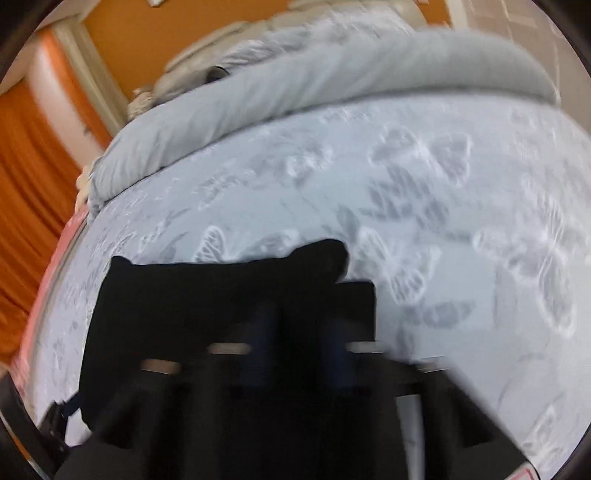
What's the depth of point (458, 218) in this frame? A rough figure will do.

6 inches

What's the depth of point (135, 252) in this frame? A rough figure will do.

13 inches

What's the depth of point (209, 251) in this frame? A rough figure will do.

10 inches

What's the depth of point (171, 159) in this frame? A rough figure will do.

23 inches

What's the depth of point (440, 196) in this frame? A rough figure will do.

7 inches

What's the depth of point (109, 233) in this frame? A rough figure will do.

19 inches

